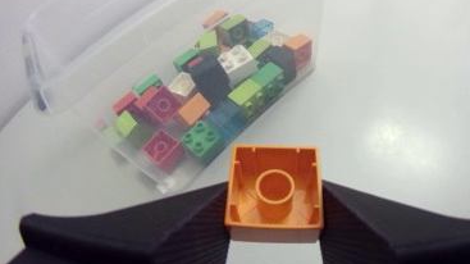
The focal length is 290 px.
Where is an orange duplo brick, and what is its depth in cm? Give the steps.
Pixel: (192, 110)
Edges: (181, 122), (204, 98)
Apparent size = sqrt((204 - 181)^2 + (122 - 98)^2) = 33 px
Actual size: about 2.7 cm
Distance from the camera = focal length * actual size / apparent size = 290 * 2.7 / 33 = 23.7 cm
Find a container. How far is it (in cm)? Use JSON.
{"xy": [173, 44], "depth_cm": 17.0}
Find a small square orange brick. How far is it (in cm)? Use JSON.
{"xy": [299, 44], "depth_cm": 29.3}
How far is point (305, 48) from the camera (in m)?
0.306
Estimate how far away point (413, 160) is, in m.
0.256
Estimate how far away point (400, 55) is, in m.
0.351
